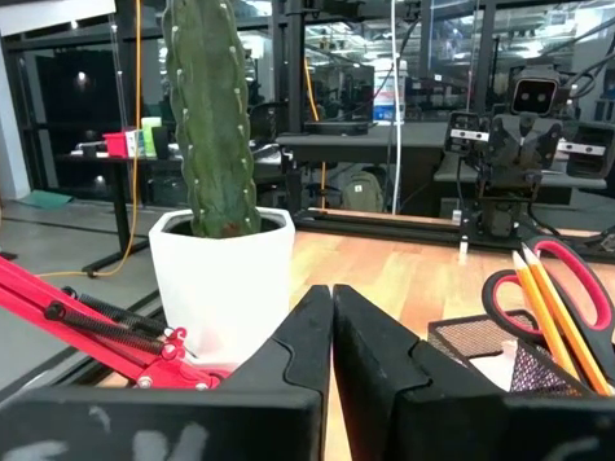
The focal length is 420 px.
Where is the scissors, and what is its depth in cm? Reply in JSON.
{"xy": [596, 332], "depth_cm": 25.6}
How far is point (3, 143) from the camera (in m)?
4.48
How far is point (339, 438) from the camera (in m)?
0.33
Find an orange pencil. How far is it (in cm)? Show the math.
Position in the image: (547, 325)
Edge pixels: (514, 252), (568, 372)
Size in pixels = sqrt((568 - 514)**2 + (372 - 252)**2) = 132 px
True size ~ 8.0 cm
Distance from the camera = focal length * true size / size in pixels = 420 * 8.0 / 132 = 25.5 cm
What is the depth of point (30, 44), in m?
4.34
